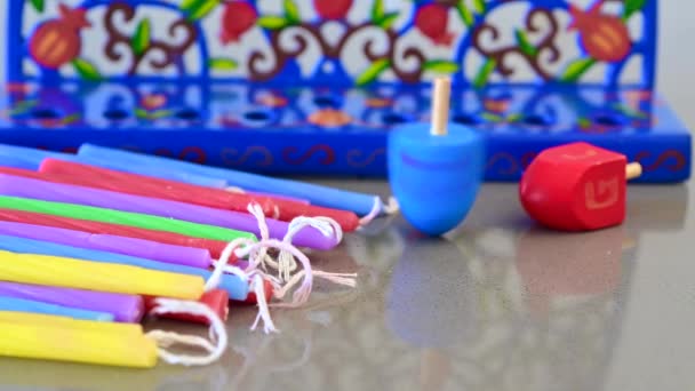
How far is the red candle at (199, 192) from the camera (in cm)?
56.3
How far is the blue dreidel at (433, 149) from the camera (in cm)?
55.0
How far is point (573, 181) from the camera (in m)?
0.565
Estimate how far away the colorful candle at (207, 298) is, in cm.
50.7
